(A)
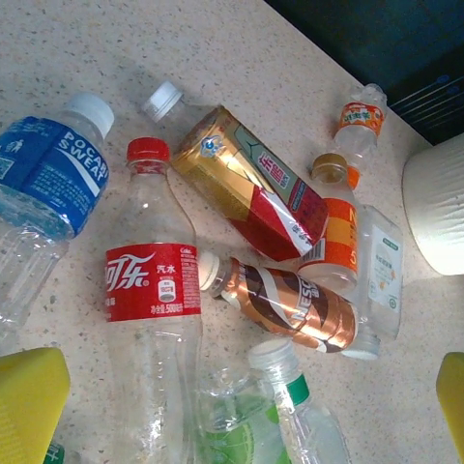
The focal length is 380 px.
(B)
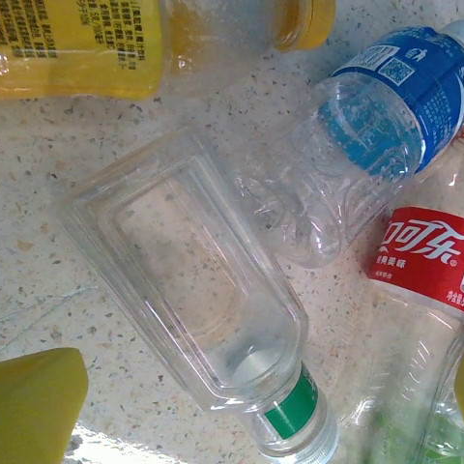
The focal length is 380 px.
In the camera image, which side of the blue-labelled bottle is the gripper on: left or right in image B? left
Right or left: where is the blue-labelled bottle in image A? left
